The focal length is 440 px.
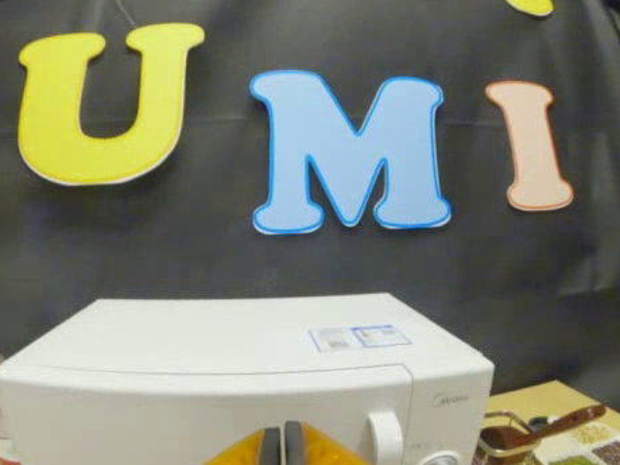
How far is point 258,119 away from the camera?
0.71 m

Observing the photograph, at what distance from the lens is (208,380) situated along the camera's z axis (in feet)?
1.00

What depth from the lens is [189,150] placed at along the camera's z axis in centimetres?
68.5

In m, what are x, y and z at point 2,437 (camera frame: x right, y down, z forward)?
(-0.364, 0.284, 0.364)

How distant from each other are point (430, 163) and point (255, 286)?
40.0 cm

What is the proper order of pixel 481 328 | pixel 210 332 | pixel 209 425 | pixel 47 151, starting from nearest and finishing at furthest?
pixel 209 425 → pixel 210 332 → pixel 47 151 → pixel 481 328

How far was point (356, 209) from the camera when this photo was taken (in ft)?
2.39

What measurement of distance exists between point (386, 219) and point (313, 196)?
0.13 meters

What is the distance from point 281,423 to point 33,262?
0.56m

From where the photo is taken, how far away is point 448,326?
0.75m

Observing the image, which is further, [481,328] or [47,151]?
[481,328]

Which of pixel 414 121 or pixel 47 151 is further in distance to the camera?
pixel 414 121

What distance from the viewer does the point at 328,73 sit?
2.435ft

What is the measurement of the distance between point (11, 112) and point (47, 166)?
0.15 meters

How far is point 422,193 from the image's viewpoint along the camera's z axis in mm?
753

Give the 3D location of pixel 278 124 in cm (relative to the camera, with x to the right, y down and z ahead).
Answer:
(-5.2, -21.0, 71.5)

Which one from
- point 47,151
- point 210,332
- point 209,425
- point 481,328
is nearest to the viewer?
point 209,425

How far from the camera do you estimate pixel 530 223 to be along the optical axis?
789 millimetres

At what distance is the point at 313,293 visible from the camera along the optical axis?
714 mm

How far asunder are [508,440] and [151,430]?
1.315ft

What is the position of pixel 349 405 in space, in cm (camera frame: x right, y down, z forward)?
(3.3, 15.2, 31.1)

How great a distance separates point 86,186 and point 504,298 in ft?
2.60

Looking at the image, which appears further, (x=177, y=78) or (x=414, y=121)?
(x=414, y=121)
